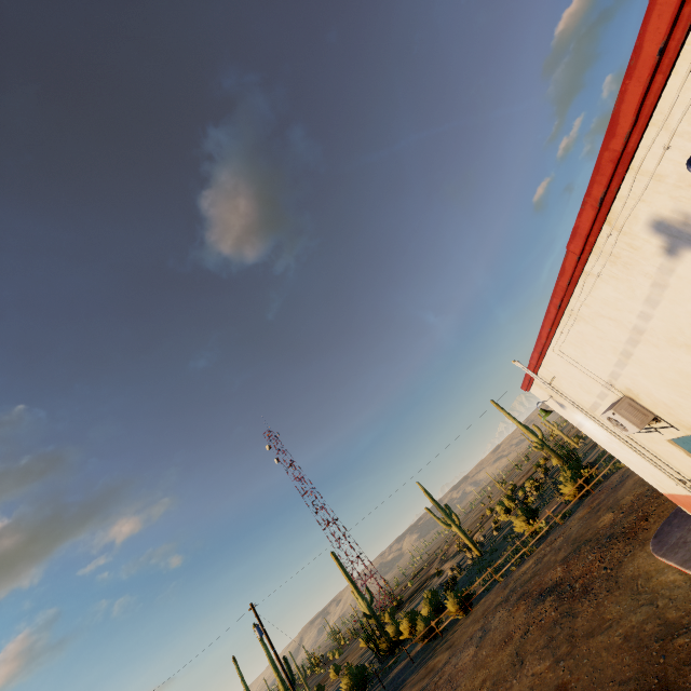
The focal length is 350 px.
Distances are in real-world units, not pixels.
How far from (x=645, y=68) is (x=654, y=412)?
238 inches

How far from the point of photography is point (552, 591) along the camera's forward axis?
40.5 ft

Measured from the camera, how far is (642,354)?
517 cm

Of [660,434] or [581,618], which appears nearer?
[660,434]

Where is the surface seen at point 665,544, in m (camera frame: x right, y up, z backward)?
(8.27, -5.15, -8.93)

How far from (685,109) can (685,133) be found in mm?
205

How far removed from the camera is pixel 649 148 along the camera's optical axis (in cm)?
289

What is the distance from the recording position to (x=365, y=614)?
31359mm

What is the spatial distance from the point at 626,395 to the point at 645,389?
732mm

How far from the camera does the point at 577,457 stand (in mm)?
37562

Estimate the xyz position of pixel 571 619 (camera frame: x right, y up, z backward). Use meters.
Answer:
(6.34, -7.67, -9.69)

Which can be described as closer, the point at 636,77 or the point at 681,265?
the point at 636,77

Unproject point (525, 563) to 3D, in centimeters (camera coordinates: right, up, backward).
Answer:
(1017, -1231, -1955)

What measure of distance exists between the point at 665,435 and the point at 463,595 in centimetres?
1981

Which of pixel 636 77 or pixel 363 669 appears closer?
pixel 636 77

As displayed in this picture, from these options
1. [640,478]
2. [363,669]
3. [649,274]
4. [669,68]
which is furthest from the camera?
[363,669]

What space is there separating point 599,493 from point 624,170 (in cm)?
2114

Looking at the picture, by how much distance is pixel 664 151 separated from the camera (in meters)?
2.82

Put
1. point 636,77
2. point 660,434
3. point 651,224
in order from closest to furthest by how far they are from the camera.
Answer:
point 636,77 < point 651,224 < point 660,434

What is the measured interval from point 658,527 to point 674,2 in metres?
12.9

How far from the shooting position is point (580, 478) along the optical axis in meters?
21.2

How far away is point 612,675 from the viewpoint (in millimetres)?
6762

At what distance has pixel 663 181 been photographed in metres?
3.03
